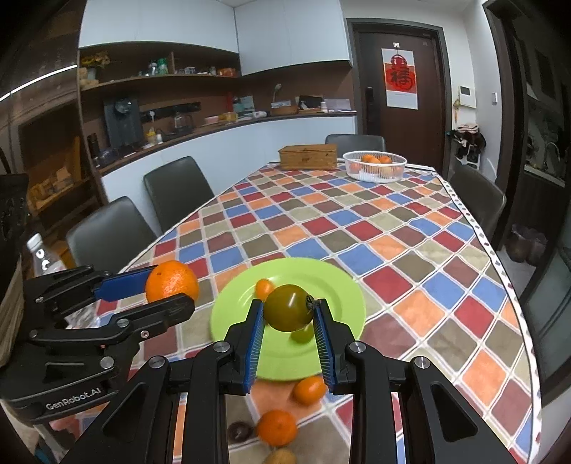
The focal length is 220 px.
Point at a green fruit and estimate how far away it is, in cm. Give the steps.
Pixel: (288, 308)
Edge pixels: (271, 326), (306, 291)
Apparent size = √((306 - 271)² + (326 - 291)²) = 49 px
True size ≈ 2.7 cm
Depth = focal length × true size / apparent size = 220 × 2.7 / 49 = 12.1 cm
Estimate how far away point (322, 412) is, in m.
0.187
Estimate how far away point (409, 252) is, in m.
0.391
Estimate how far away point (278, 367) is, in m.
0.228
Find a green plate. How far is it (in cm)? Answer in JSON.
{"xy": [286, 358], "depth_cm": 24.0}
